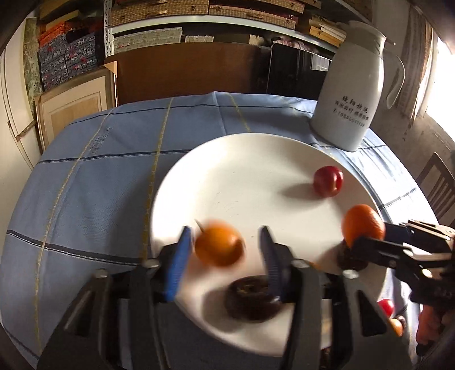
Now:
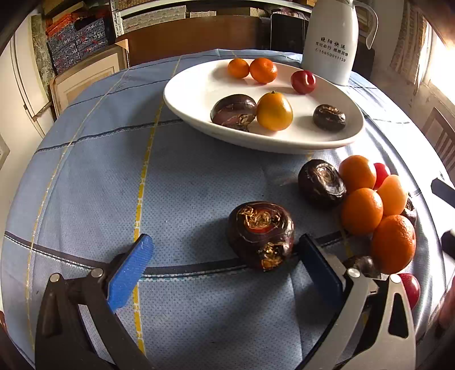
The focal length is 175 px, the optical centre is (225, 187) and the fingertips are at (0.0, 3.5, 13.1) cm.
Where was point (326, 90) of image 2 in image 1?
[349, 187]
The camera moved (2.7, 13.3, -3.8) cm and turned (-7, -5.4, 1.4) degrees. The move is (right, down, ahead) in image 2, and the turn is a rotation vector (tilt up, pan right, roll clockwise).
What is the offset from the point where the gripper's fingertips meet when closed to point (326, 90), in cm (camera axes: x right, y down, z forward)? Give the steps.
Same point in image 1: (349, 187)
Lens distortion: too large to triangulate
Estimated depth: about 21.6 cm
Right of the camera: about 16.5 cm
Down from the camera: about -15.6 cm
Offset = (right, down, depth) - fingertips = (16.5, -15.6, 21.6) - (0.0, 3.5, 13.1) = (16.5, -19.1, 8.5) cm
Between the fingers? no
